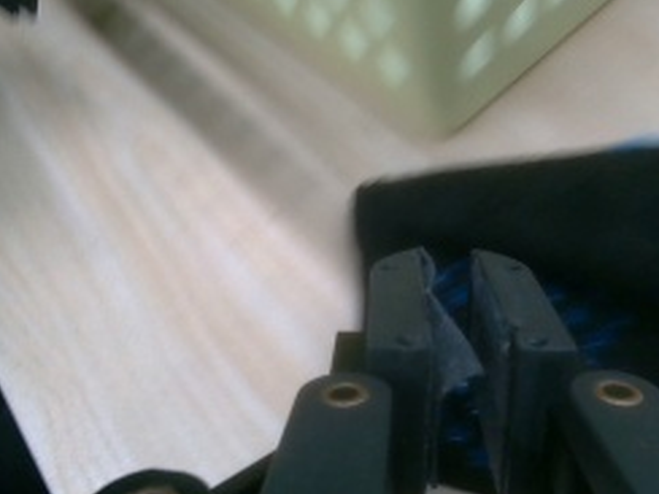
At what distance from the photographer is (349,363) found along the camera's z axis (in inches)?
3.24

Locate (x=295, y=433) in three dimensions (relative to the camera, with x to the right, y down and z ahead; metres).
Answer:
(-0.003, 0.020, 0.063)

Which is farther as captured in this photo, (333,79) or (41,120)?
(41,120)

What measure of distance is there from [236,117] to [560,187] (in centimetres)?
10.1

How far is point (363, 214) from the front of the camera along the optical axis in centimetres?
13.9

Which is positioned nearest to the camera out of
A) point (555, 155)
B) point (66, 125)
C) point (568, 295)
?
point (568, 295)

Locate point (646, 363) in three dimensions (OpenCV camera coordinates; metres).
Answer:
(0.052, 0.019, 0.091)

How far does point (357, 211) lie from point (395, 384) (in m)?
0.070

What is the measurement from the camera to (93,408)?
146mm

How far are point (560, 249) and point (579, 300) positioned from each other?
1.0 cm

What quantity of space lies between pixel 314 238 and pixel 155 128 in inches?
2.73

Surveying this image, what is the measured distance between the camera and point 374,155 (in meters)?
0.157

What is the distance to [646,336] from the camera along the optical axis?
0.094 m

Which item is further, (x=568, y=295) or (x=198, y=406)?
(x=198, y=406)

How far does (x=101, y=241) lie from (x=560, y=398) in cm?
13.7

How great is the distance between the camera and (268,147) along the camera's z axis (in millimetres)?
169

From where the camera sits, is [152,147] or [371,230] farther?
[152,147]

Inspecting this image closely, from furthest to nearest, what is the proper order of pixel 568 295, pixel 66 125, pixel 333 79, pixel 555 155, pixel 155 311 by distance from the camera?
1. pixel 66 125
2. pixel 333 79
3. pixel 155 311
4. pixel 555 155
5. pixel 568 295

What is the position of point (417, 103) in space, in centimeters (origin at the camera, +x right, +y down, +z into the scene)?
(2.2, -3.6, 14.7)

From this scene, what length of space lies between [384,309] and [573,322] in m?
0.039

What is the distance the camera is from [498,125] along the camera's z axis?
0.492ft

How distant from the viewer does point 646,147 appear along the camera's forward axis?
0.129m

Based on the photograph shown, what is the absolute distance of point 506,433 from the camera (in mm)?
75
